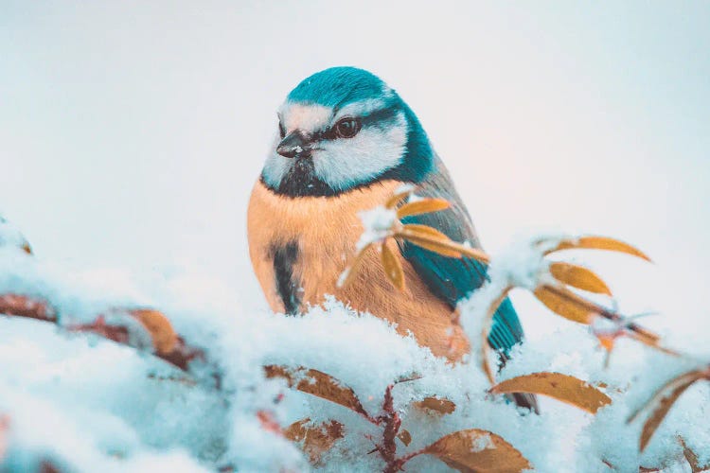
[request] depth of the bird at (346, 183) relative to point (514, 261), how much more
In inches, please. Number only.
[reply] 3.9
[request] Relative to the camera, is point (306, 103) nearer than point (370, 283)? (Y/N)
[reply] N
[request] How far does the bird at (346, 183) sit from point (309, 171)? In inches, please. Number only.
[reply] 0.4
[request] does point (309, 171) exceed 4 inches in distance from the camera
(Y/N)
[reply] Y
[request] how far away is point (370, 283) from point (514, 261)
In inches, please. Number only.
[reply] 3.0
